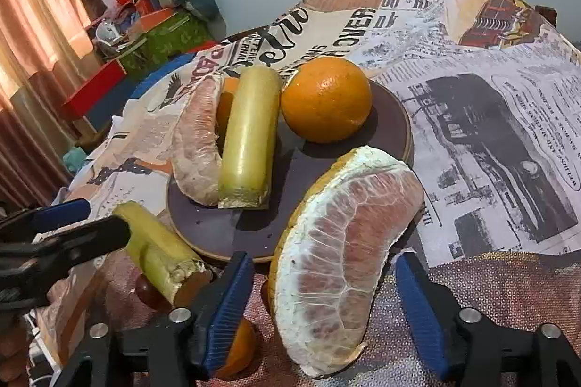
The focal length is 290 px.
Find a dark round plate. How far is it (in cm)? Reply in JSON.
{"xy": [217, 233], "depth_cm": 18.4}
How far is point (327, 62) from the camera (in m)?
0.19
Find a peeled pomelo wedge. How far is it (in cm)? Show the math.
Location: (340, 235)
Edge pixels: (281, 237), (380, 277)
Apparent span = √((380 - 281)² + (277 - 237)²) = 107 px
True span ≈ 5.0 cm
Depth = focal length × true span / apparent span = 290 × 5.0 / 107 = 13.6 cm
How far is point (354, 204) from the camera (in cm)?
13.4
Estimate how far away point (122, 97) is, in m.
0.91
